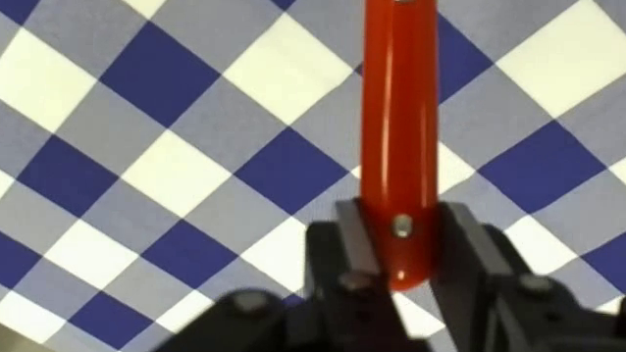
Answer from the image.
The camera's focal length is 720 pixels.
From the camera, how far is the surface at x=589, y=3?
29.1 cm
How far apart, point to point, are the surface at x=225, y=287 and the surface at x=459, y=262?
28.7 cm
The surface at x=568, y=72 is how far from the camera?
31.2 cm
If I'm looking through this camera, how far away is the surface at x=334, y=87?
32.5 cm
If I'm looking through this camera, how far away is the surface at x=571, y=314?
12.5 cm
please estimate depth for the surface at x=459, y=262
15.3 cm
Work out how far the surface at x=538, y=267 is from the camera's viewpoint.
39.1 cm
Could you estimate how far the surface at x=225, y=287 is from the camera?
42.3 cm
